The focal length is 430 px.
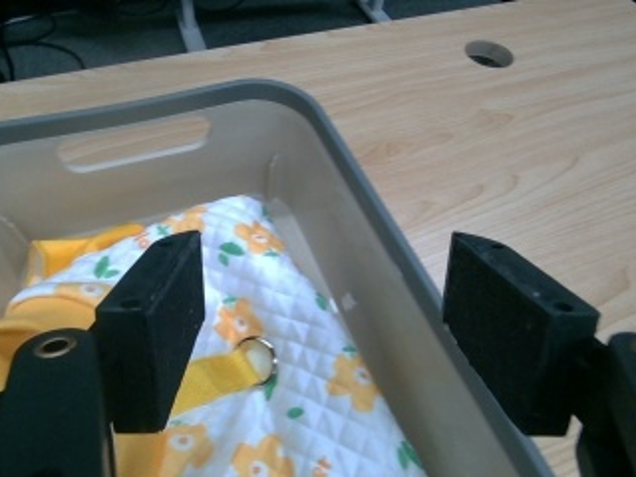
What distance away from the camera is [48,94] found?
1.119 ft

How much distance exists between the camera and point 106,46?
1.496 meters

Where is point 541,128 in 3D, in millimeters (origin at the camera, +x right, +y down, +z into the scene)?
(192, -95, 387)

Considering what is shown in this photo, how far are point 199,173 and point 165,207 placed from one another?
0.033 m

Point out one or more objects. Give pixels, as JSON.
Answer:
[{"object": "small metal ring", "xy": [259, 354]}]

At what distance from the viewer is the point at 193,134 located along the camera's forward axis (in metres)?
0.256

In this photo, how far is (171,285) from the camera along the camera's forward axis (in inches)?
3.06

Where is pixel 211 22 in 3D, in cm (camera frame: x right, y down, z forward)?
(-41.5, -83.8, 164.1)

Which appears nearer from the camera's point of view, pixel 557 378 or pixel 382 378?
pixel 557 378

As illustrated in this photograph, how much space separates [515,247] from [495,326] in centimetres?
24.3

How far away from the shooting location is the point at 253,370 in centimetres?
21.2

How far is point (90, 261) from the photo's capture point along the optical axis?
0.693ft

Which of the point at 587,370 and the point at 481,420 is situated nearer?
the point at 587,370

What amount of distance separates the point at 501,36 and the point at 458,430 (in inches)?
17.27

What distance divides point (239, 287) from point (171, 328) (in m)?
0.145

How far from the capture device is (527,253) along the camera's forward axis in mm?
304

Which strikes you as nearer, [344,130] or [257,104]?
[257,104]

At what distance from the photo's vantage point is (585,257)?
0.308 metres
